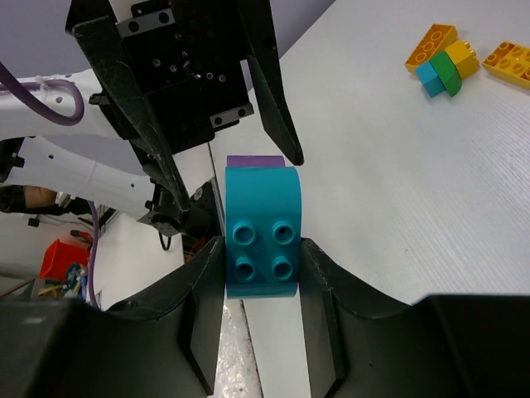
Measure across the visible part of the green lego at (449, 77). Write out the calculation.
Actual size ≈ 5.2 cm
Edge pixels: (437, 55), (458, 91)
Size in the image = √((458 - 437)² + (91 - 55)²) = 42 px
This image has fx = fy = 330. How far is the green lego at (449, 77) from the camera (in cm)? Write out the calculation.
Depth = focal length · actual size / size in the image = 330 · 5.2 / 42 = 40.9 cm
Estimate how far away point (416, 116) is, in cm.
42.6
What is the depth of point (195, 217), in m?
0.616
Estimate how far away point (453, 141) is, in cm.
38.2
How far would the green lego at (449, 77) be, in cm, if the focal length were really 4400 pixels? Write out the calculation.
Depth = focal length · actual size / size in the image = 4400 · 5.2 / 42 = 544.8 cm
